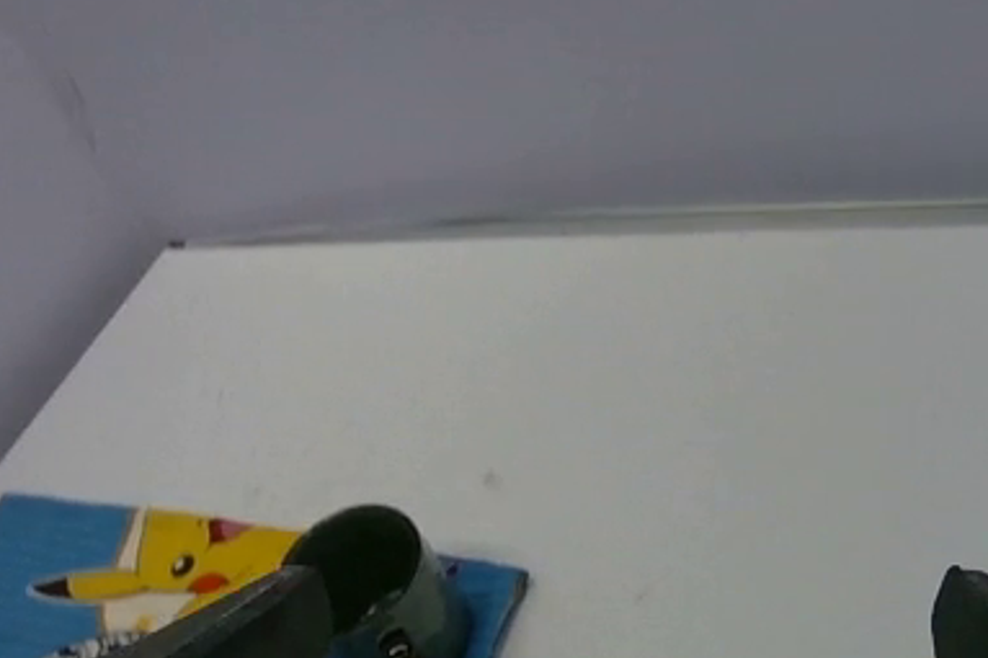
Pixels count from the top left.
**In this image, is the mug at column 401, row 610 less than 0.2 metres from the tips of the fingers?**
No

